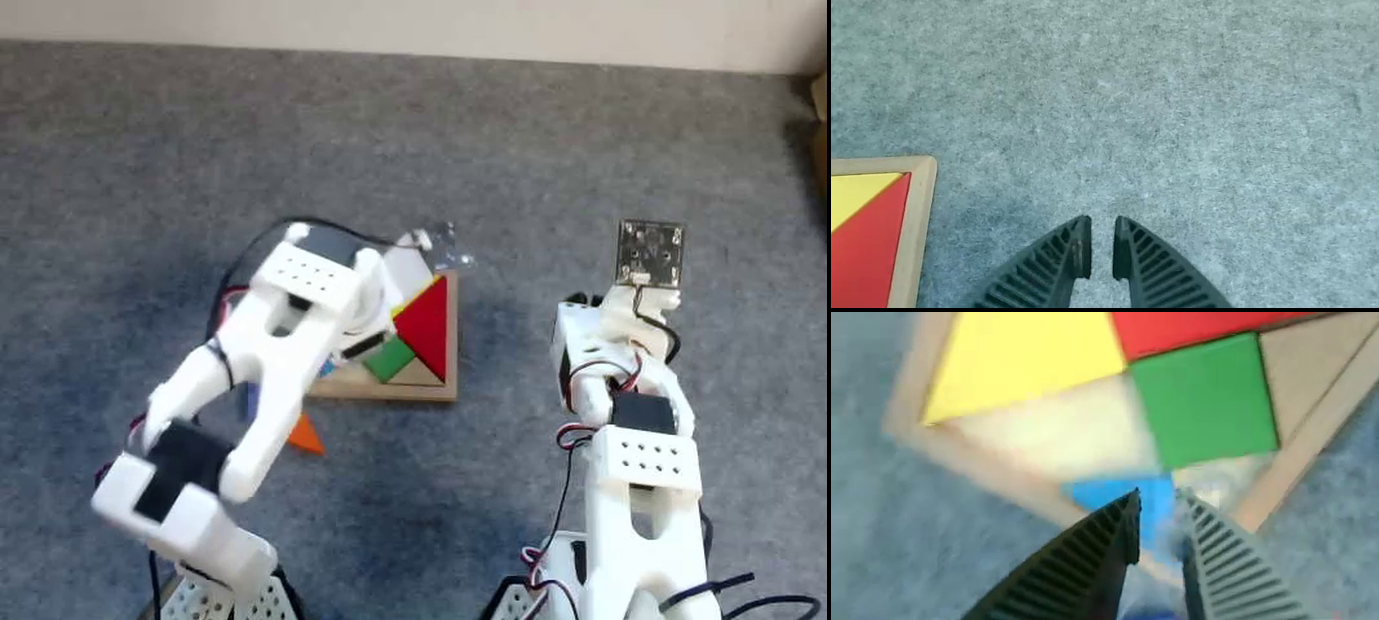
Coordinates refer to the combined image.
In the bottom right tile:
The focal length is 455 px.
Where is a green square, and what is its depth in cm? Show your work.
Position in the image: (1204, 397)
Edge pixels: (1145, 414), (1268, 390)
Size in the image = sqrt((1268 - 1145)**2 + (414 - 390)**2) = 125 px
Physical size ~ 3.6 cm
Distance = focal length * physical size / size in the image = 455 * 3.6 / 125 = 13.1 cm
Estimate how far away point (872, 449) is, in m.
0.16
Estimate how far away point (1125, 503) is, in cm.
12.5
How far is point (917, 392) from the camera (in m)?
0.14
